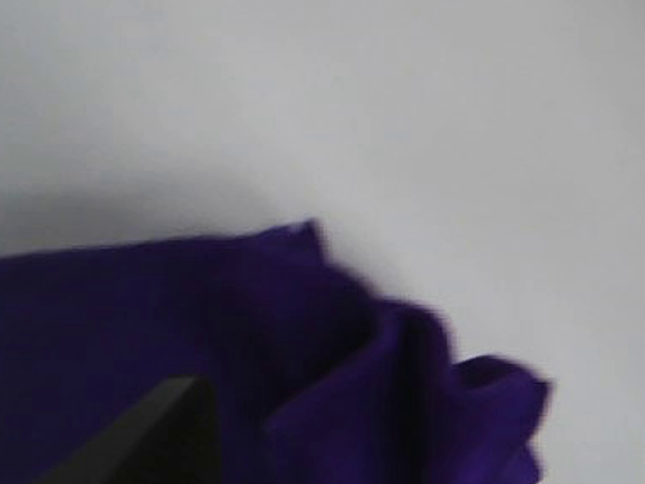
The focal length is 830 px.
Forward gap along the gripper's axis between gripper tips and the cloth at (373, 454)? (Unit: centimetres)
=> 12.8
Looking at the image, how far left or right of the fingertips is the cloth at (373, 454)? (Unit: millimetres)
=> left: 18
